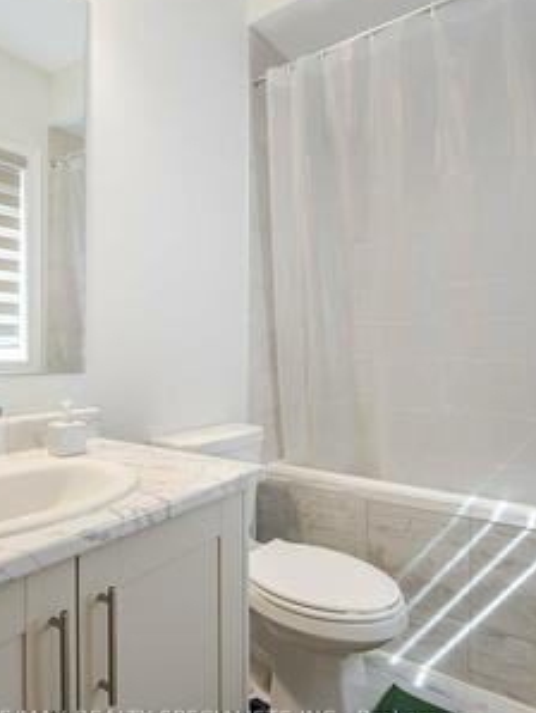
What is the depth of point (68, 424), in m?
1.134
